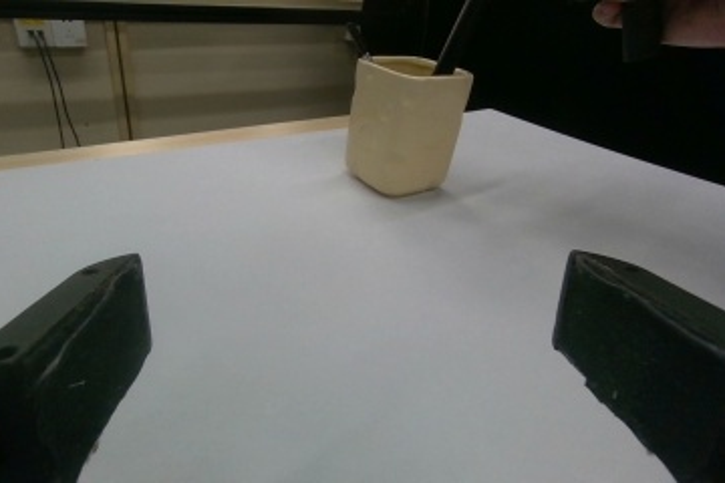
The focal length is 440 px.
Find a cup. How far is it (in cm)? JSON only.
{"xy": [409, 101], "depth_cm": 34.8}
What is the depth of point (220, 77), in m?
1.570
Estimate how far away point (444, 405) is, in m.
0.212
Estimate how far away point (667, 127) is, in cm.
83.9
